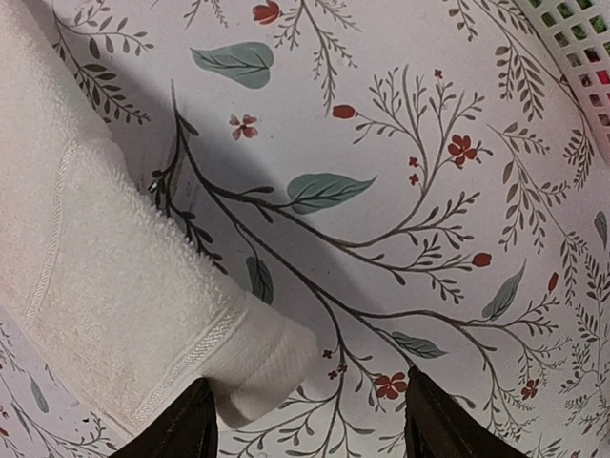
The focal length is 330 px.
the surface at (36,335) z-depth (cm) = 11.3
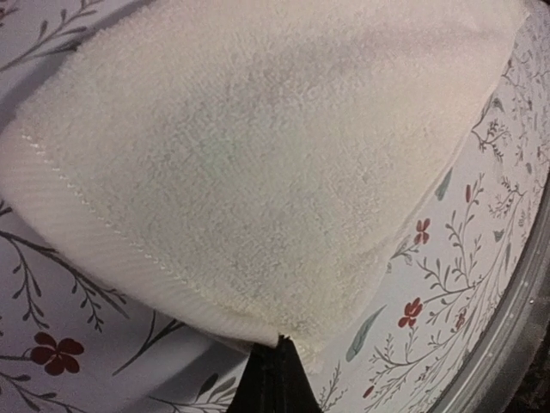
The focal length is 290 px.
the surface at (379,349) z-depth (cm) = 13.3
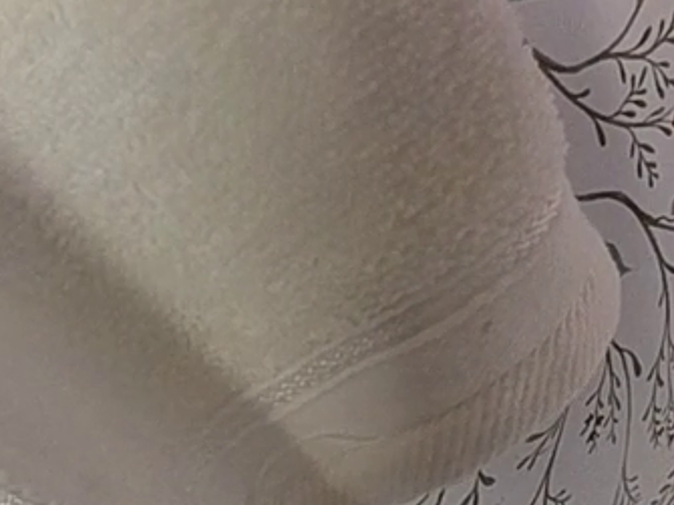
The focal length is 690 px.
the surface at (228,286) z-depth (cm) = 12.2
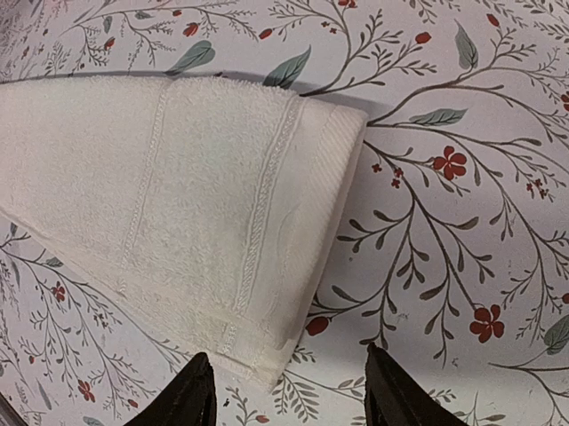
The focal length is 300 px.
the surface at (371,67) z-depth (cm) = 13.3
